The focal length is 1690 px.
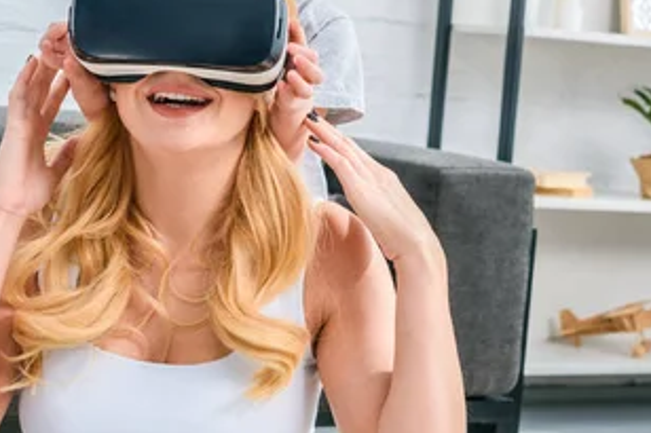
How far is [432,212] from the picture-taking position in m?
2.78

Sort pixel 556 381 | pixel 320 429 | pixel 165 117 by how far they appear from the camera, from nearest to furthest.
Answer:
pixel 165 117 → pixel 320 429 → pixel 556 381

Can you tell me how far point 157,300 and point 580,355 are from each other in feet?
8.54

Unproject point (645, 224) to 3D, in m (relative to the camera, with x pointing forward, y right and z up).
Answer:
(4.15, 0.78, -0.02)

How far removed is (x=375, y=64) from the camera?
12.3 feet

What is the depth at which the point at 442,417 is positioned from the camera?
49.6 inches

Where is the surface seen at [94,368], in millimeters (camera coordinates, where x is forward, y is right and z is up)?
(1256, -172, -113)

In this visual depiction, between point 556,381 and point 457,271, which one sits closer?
point 457,271

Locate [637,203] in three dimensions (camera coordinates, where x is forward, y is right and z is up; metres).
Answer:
(3.75, 0.69, 0.03)

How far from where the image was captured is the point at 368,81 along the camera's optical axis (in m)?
3.72

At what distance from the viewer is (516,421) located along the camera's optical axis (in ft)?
9.55

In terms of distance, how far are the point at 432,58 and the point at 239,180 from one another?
8.29 feet

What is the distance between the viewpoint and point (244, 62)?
1127 millimetres

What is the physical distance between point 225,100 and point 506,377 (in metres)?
1.71

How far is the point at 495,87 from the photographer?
12.8ft

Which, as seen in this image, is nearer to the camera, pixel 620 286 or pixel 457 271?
pixel 457 271

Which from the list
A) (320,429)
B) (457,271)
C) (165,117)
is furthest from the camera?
(320,429)

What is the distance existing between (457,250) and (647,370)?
1.12 metres

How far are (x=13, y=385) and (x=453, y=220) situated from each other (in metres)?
1.56

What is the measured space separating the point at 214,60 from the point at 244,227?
9.0 inches

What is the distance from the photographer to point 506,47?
12.0 feet

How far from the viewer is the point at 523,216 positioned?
112 inches
